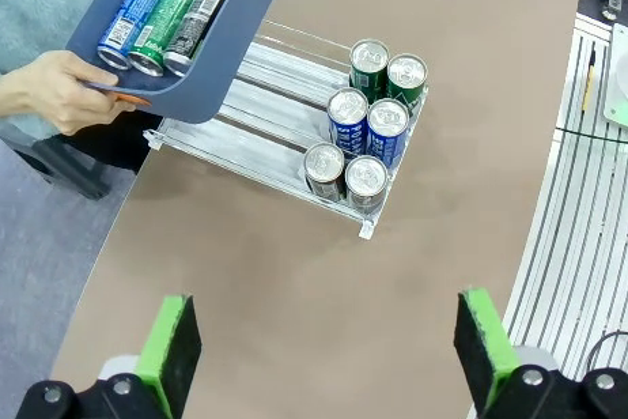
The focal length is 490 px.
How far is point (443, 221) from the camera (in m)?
0.691
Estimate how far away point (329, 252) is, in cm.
68.5
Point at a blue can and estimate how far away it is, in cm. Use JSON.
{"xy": [348, 105], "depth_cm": 60.5}
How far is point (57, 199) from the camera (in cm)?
167.8
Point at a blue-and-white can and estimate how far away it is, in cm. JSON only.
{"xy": [388, 114], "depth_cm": 59.5}
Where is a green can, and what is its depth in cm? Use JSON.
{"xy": [146, 51], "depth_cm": 54.3}
